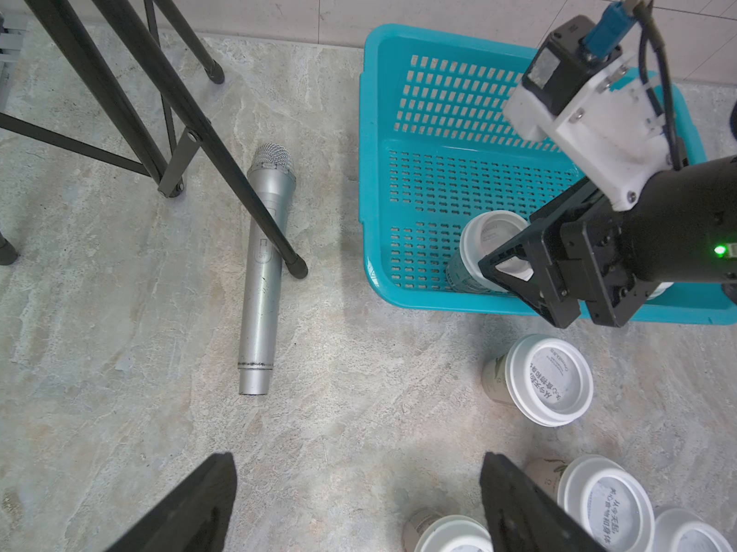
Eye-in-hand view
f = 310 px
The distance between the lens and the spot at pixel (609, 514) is 24.0 centimeters.
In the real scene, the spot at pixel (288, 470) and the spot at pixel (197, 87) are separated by 40.6 centimeters, point to point.
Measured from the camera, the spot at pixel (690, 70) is 52.6 centimeters away.
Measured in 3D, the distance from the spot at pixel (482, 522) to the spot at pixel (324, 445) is 16.1 centimeters.
